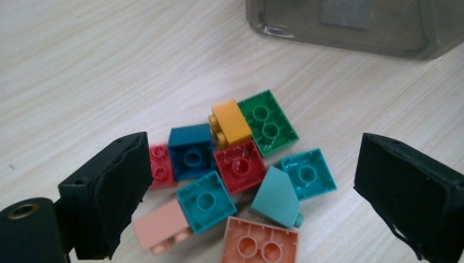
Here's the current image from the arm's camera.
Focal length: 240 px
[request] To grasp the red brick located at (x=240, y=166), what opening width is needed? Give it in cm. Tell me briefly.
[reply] For the red brick located at (x=240, y=166), the width is 3.1cm.
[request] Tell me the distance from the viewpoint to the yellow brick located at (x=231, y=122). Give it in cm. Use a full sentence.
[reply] The distance from the camera to the yellow brick located at (x=231, y=122) is 17.5cm.
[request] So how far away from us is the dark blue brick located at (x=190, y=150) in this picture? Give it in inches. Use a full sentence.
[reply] Along the camera's viewing axis, the dark blue brick located at (x=190, y=150) is 6.9in out.
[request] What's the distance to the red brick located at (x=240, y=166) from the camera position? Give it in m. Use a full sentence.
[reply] From the viewpoint of this photo, the red brick located at (x=240, y=166) is 0.176m away.
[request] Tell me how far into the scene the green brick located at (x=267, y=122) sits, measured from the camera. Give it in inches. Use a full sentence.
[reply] The estimated depth of the green brick located at (x=267, y=122) from the camera is 7.6in.
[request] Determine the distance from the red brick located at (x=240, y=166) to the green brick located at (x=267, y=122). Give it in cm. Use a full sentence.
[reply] The actual distance between the red brick located at (x=240, y=166) and the green brick located at (x=267, y=122) is close to 4.3cm.
